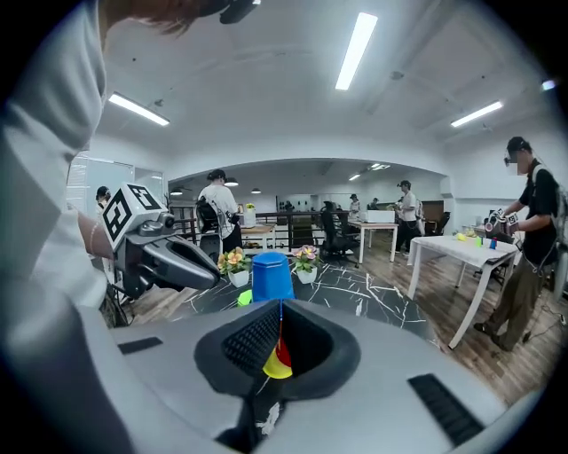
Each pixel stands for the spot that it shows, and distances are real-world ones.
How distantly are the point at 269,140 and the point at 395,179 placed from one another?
4667mm

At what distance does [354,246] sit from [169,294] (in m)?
3.076

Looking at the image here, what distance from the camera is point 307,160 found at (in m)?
2.570

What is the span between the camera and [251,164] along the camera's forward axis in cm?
262.4

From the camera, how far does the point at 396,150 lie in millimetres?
2271

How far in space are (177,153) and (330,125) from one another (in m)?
3.638

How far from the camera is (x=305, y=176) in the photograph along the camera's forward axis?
4.229 meters

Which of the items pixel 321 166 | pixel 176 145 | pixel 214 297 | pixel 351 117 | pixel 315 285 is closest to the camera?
pixel 214 297

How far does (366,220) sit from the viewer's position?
7.721ft

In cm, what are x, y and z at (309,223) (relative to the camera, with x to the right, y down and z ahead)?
(67.5, -23.9, 347.9)

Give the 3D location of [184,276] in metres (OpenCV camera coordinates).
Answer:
(-0.122, 0.053, 0.139)

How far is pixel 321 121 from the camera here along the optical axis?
2.235 metres

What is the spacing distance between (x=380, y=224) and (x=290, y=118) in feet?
8.926

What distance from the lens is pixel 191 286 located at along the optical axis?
144 mm

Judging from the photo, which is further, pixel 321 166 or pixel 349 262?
pixel 321 166

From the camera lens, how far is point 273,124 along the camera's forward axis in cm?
229.6

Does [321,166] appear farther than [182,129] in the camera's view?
Yes
